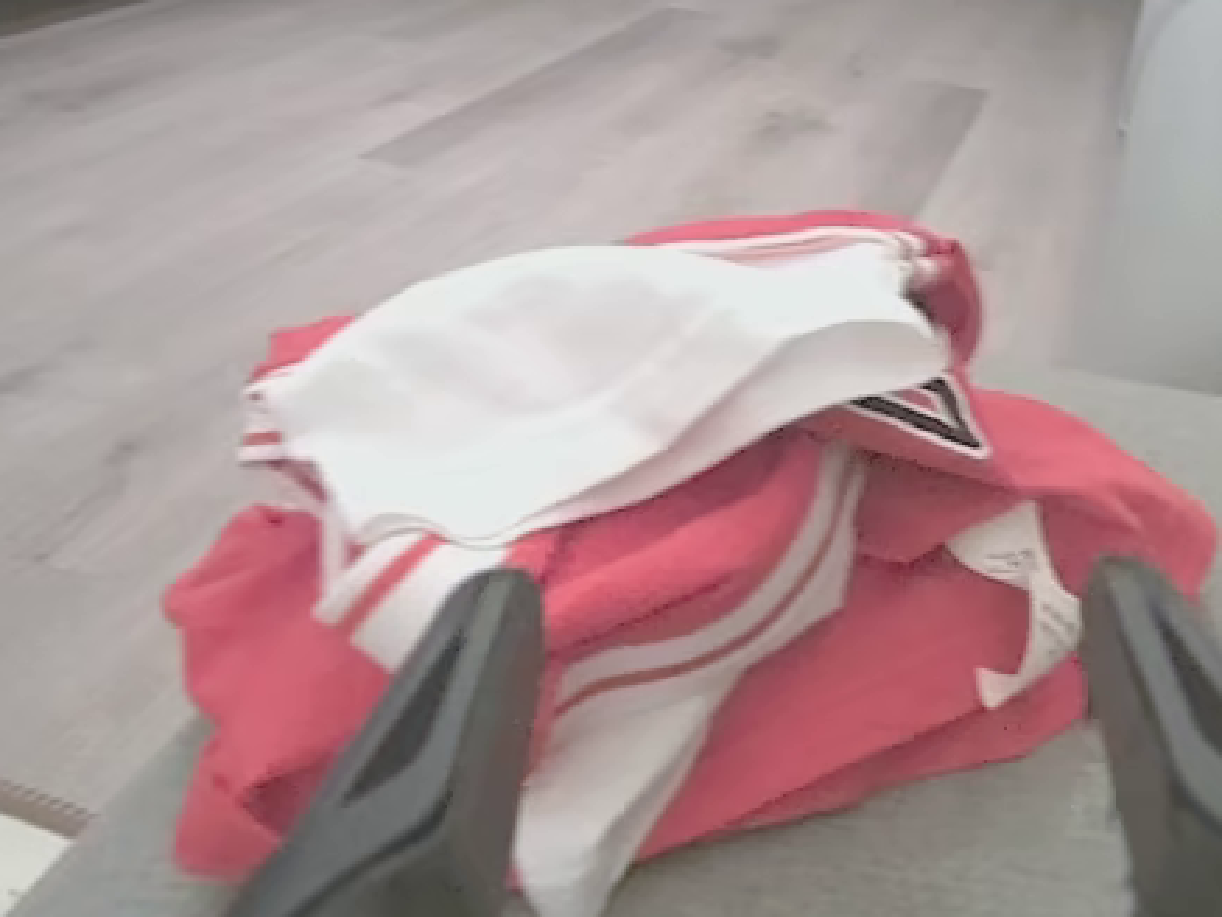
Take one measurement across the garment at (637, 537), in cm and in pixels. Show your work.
Real span ≈ 12.2 cm
Endpoints: (533, 254), (744, 826)
Apparent span = √((744 − 533)² + (826 − 254)²) = 610 px
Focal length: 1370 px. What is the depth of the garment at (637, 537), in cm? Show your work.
Distance = focal length × real span ÷ apparent span = 1370 × 12.2 ÷ 610 = 27.4 cm
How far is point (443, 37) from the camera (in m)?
2.43
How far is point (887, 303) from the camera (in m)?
0.26
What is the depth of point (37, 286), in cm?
137.4
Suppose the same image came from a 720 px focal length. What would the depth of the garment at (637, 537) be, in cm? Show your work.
Distance = focal length × real span ÷ apparent span = 720 × 12.2 ÷ 610 = 14.4 cm
